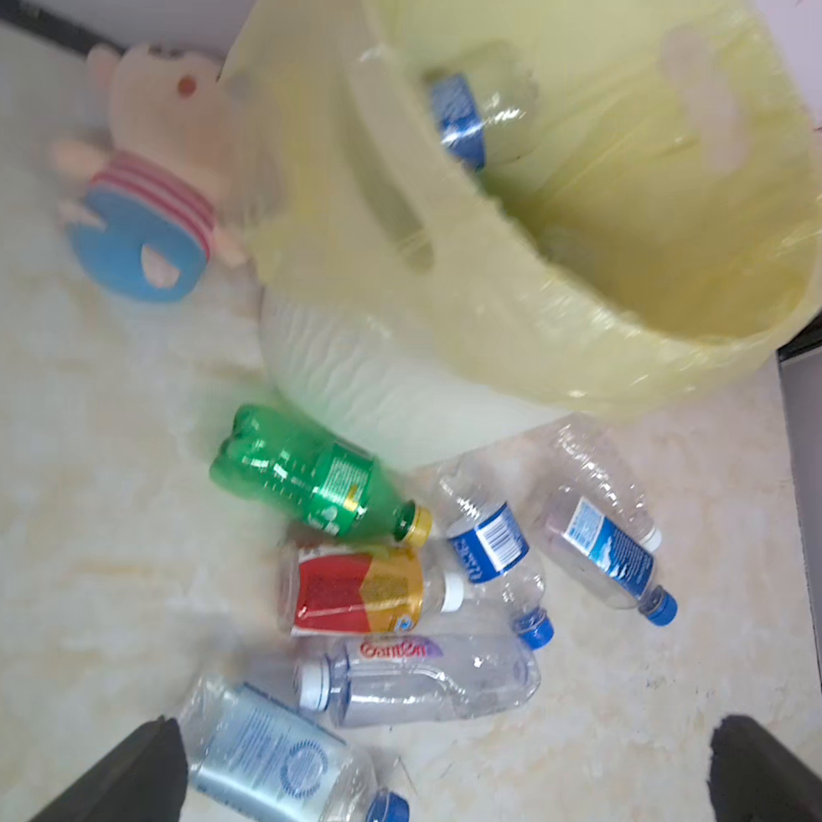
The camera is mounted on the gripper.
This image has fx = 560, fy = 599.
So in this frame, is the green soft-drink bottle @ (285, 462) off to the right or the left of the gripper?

Left

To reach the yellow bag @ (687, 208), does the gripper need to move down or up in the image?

Up

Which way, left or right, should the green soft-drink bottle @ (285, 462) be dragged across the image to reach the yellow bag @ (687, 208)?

Right

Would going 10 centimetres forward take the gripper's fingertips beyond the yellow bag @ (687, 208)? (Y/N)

N

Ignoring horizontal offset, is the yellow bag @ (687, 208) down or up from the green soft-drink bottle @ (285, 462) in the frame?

Up

